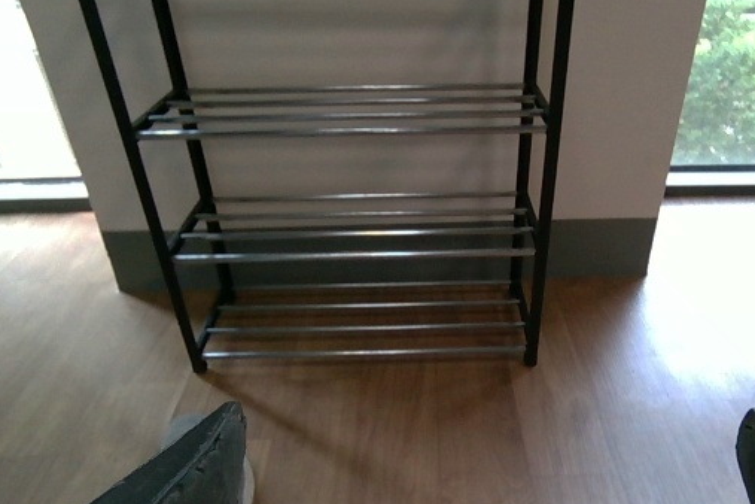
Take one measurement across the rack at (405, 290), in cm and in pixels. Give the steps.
Physical span ≈ 48.5 cm
Edge pixels: (124, 148), (559, 148)
Apparent span = 559 − 124 = 435 px
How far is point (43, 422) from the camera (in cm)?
76.7
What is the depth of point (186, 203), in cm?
96.2
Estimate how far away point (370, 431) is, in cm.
76.6
